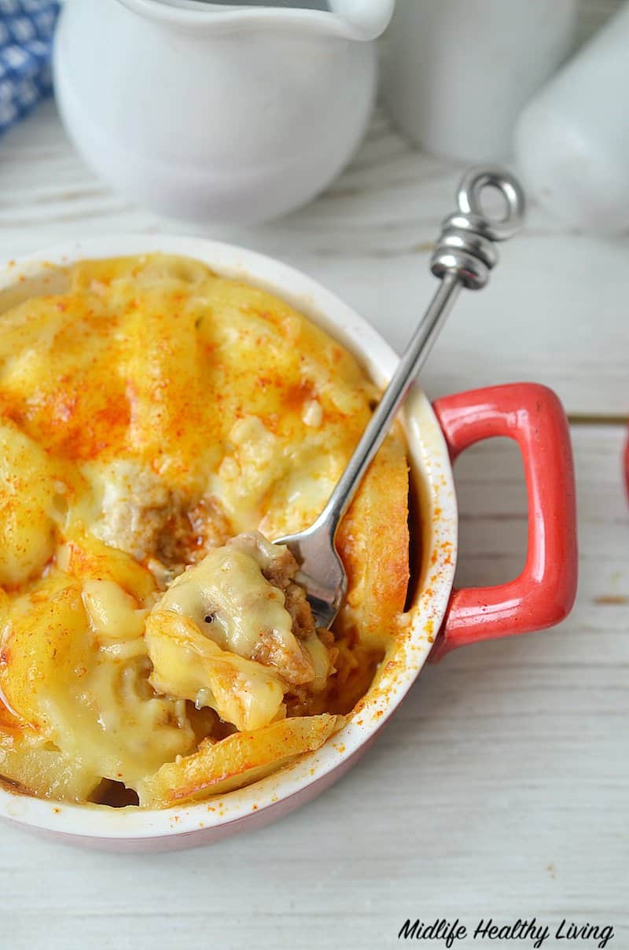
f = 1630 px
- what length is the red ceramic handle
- 0.06 metres
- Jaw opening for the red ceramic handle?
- 0.03 metres
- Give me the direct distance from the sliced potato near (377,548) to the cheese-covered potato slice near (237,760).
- 0.06 metres
